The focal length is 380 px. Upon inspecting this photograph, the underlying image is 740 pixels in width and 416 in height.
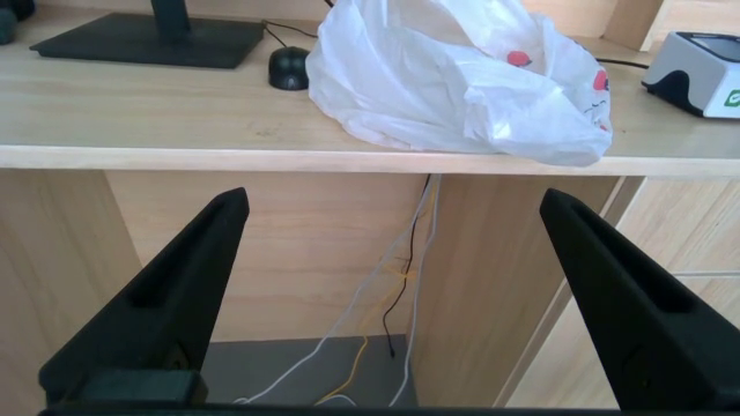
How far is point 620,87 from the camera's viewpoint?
46.9 centimetres

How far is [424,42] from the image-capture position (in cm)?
24.7

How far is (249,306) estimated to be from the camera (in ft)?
3.346

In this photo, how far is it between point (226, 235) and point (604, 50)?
727 millimetres

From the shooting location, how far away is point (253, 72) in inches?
16.49

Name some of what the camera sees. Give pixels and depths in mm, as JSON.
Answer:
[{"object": "bag", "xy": [463, 75], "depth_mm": 216}]

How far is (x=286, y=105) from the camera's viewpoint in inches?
14.00

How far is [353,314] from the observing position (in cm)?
107.5

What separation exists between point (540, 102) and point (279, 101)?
239mm

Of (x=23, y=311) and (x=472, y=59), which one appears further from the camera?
(x=23, y=311)

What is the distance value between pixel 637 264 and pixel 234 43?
0.500m

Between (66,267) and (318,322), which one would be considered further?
(318,322)

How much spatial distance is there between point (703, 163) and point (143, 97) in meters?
0.525

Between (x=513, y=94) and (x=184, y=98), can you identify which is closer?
(x=513, y=94)

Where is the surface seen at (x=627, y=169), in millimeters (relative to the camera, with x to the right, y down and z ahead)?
(242, -41, 343)

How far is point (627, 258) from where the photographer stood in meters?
0.097

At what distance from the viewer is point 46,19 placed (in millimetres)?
503

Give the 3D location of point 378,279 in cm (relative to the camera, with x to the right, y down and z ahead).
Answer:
(3.5, 17.2, 99.3)
